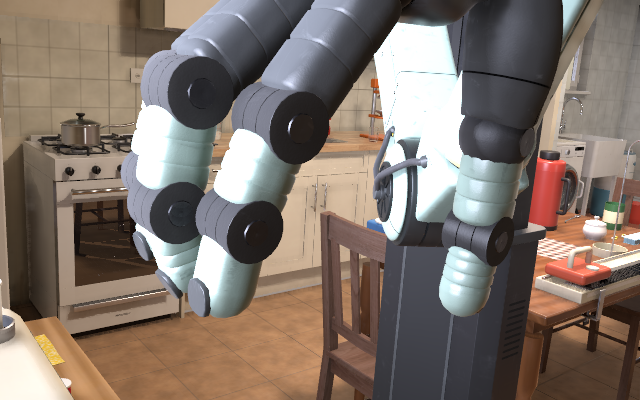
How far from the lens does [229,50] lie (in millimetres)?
172

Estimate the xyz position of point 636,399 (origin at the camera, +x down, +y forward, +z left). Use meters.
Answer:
(0.889, 2.708, -1.411)

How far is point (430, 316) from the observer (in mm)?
995

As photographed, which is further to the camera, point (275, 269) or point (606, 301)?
point (275, 269)

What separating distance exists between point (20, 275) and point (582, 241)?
2779mm

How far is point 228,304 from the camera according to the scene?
6.59 inches

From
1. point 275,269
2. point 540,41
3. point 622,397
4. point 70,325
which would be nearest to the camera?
point 540,41

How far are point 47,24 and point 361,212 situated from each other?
2069 mm

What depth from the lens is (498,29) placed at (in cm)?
21.0

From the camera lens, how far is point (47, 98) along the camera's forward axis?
313.8 centimetres

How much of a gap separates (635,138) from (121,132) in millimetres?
5664

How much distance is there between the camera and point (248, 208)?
0.161 m

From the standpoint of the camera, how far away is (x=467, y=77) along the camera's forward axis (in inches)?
8.91

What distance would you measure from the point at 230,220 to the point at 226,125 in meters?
3.718

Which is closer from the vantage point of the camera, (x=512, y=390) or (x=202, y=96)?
(x=202, y=96)

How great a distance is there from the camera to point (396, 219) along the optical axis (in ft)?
1.782

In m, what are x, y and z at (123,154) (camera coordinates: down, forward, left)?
(-0.216, 2.890, 0.935)

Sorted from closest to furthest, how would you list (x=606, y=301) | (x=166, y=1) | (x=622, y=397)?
1. (x=606, y=301)
2. (x=622, y=397)
3. (x=166, y=1)

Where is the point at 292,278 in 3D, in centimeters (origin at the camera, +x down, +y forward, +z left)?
(48.2, 372.8, 16.9)

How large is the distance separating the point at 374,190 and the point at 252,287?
0.405 metres

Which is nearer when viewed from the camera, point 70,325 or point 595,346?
point 70,325

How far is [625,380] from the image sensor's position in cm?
256.9

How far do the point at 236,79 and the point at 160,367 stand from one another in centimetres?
274.4
